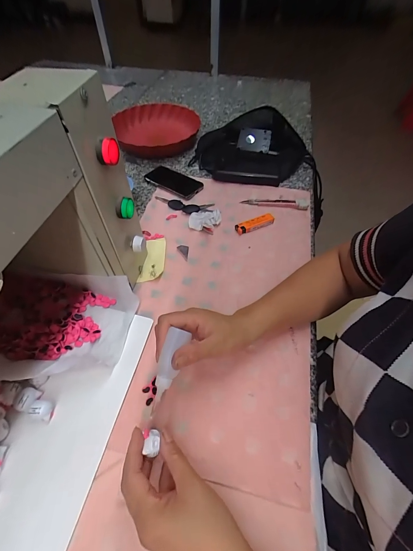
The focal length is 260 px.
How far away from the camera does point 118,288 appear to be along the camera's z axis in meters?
0.388

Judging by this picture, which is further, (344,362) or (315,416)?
(315,416)

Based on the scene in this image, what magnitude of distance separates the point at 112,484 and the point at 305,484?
8.45 inches

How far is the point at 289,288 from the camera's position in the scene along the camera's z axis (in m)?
0.382

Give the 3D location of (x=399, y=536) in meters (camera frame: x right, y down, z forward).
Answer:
(0.133, 0.180, 0.180)

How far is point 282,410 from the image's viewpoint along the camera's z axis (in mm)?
334

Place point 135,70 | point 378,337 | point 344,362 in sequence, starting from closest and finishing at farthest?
1. point 378,337
2. point 344,362
3. point 135,70

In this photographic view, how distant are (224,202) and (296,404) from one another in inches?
16.38

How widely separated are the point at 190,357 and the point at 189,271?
0.693 ft

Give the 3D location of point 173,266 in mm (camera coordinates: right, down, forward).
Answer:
(-60, -16, 469)

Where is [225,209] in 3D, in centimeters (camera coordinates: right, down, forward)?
(4.1, -14.4, 56.7)

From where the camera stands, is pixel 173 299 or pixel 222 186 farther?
pixel 222 186

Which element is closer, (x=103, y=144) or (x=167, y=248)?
(x=103, y=144)

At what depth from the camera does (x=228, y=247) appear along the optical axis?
0.499 m

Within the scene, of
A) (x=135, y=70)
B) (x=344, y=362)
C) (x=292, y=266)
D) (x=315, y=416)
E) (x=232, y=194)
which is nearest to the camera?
(x=344, y=362)

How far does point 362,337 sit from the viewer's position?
261mm

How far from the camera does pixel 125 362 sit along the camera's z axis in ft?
1.174

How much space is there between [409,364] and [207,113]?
3.037ft

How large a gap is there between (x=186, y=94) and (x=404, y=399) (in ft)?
3.708

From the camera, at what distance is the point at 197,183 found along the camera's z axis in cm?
61.7

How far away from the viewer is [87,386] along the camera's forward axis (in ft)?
1.097

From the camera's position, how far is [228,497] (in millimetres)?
282

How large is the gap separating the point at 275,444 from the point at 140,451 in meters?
0.157
